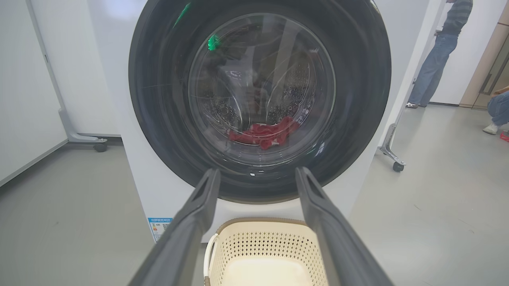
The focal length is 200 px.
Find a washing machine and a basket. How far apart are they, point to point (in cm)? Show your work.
Washing machine: at (248, 78), depth: about 40.9 cm
Basket: at (262, 252), depth: about 53.3 cm
Gap across the image: about 43.9 cm
Depth gap = 53.3 - 40.9 = 12.4 cm
Distance = sqrt(gap across the image^2 + depth gap^2) = sqrt(43.9^2 + 12.4^2) = 45.6 cm
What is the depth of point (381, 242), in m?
0.630
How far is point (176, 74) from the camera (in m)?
0.347
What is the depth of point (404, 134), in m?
1.548
